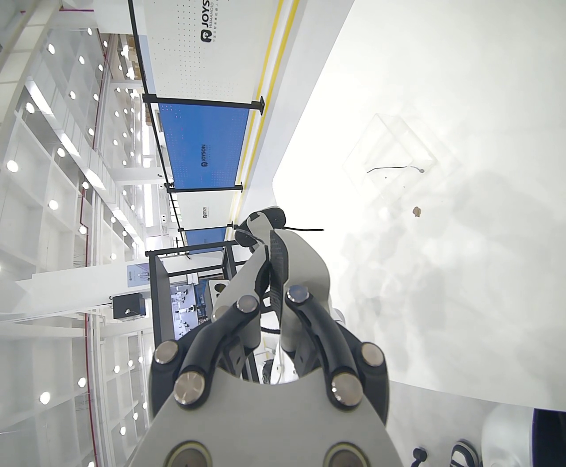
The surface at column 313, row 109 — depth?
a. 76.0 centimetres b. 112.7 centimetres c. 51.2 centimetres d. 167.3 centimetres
c
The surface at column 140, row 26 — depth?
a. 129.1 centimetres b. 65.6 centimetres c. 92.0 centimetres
a
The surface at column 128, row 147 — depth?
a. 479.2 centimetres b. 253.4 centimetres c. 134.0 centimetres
a
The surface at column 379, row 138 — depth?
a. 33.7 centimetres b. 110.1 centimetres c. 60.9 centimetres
a
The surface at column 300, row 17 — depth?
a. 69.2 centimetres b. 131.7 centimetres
b
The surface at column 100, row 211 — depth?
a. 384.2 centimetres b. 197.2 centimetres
a
